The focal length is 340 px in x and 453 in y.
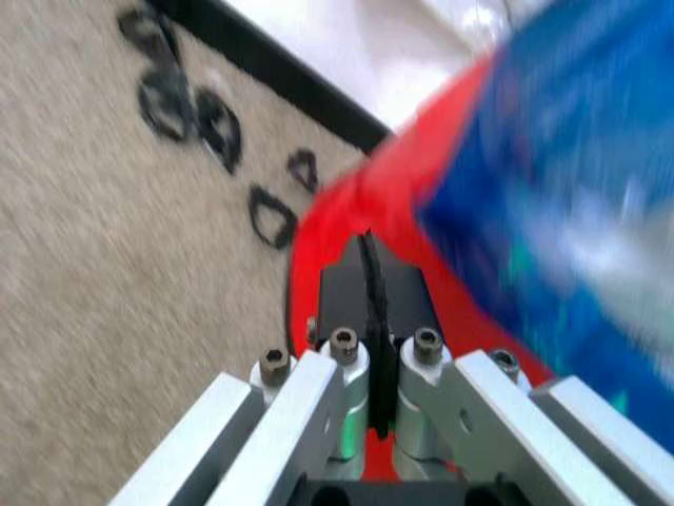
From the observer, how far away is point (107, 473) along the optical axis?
0.773ft

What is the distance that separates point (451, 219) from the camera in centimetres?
10.2

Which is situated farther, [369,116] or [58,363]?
[369,116]

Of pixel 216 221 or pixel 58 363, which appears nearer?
pixel 58 363

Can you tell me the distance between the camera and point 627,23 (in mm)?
69

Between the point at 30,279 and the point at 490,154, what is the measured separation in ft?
1.000

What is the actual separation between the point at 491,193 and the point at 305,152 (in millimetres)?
389

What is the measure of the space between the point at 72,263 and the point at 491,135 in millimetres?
302

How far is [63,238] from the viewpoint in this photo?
26.4 centimetres

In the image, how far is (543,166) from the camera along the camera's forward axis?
0.258ft

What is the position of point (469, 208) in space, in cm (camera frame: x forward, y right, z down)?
(9.7, 3.8, -1.0)

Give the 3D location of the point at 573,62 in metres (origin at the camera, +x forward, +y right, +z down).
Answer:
(0.073, 0.051, -0.031)

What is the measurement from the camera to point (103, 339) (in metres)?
0.259

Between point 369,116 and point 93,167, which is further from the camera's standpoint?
point 369,116

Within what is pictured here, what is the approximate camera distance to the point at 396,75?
45.6 centimetres

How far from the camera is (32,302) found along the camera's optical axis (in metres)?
0.241

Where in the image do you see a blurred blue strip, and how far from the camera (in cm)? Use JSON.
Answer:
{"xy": [569, 158], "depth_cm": 7.6}
